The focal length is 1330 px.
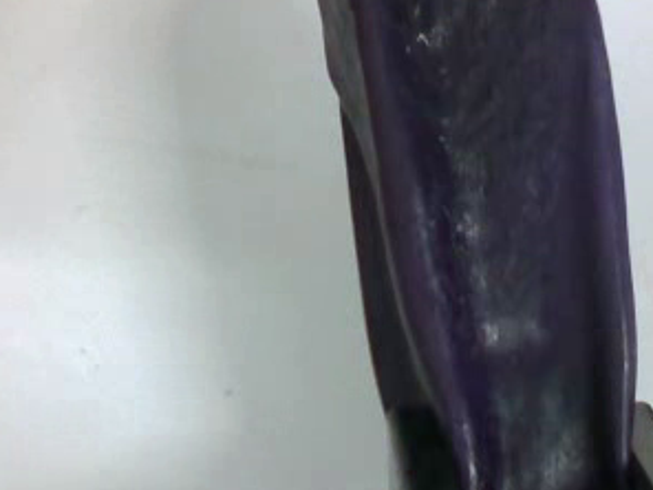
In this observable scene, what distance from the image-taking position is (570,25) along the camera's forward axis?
0.558ft

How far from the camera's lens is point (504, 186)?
16.8cm

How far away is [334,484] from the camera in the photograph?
238mm

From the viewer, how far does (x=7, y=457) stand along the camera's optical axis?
22.7 cm

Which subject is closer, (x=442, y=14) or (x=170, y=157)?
(x=442, y=14)

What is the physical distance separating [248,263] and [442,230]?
0.084 metres

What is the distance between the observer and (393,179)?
0.554 ft

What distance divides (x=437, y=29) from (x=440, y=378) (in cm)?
4.4

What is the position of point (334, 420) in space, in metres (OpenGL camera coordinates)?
(0.001, -0.032, -0.241)

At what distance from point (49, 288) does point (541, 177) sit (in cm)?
10.4

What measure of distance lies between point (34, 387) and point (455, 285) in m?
0.095

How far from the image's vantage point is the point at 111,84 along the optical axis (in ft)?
0.823

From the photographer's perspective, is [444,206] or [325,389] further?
[325,389]

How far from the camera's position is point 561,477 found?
168mm

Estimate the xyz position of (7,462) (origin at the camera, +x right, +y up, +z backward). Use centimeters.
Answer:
(-5.5, -3.7, -22.7)

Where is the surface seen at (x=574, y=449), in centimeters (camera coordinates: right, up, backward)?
(3.1, -2.6, -16.8)

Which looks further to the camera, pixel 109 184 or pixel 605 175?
pixel 109 184

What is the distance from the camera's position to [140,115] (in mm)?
250

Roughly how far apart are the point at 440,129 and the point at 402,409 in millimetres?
38

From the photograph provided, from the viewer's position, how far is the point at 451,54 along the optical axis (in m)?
0.168
